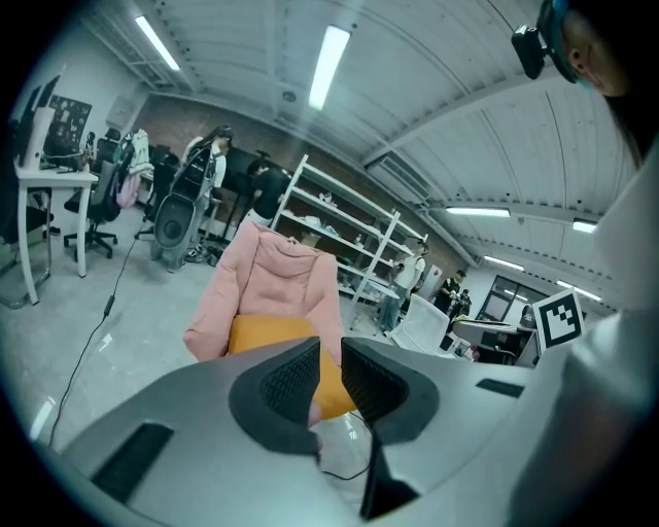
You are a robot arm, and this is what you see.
What's the depth to pixel (354, 144)?
268 cm
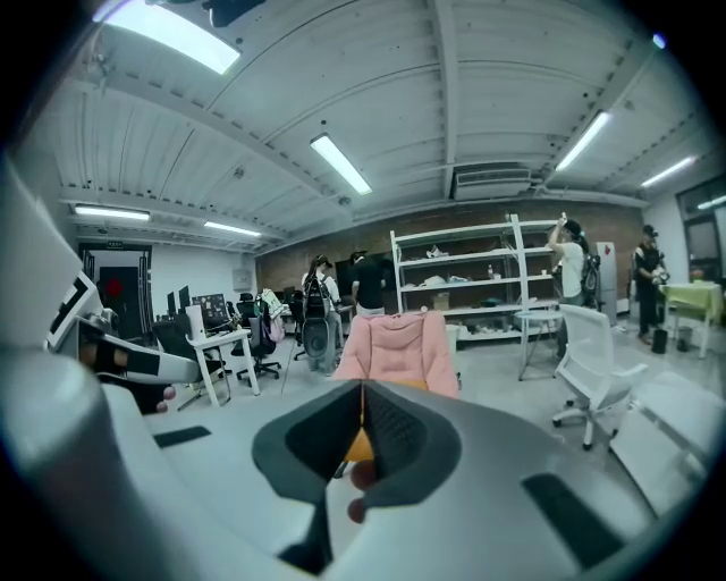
What's the depth to pixel (430, 252)?
279 cm
